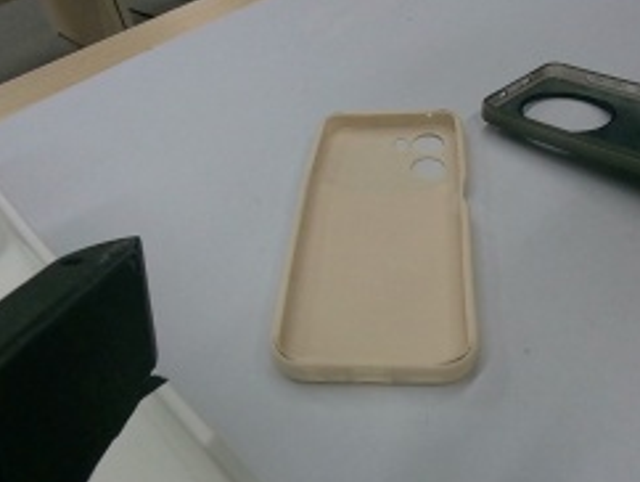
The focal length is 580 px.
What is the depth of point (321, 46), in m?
0.420
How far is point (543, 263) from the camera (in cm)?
25.8
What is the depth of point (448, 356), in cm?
22.6
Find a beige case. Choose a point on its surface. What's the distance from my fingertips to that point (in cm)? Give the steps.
Where the fingertips would meet: at (434, 252), depth ≈ 11.4 cm
Beige case: at (376, 316), depth ≈ 24.2 cm
Ahead = object depth − fingertip depth = 24.2 − 11.4 = 12.8 cm
Right of the fingertips ≈ -1.3 cm
Down from the fingertips ≈ 3.5 cm
Total distance = √(ahead² + right² + down²) = √(12.8² + (-1.3)² + 3.5²) = 13.3 cm
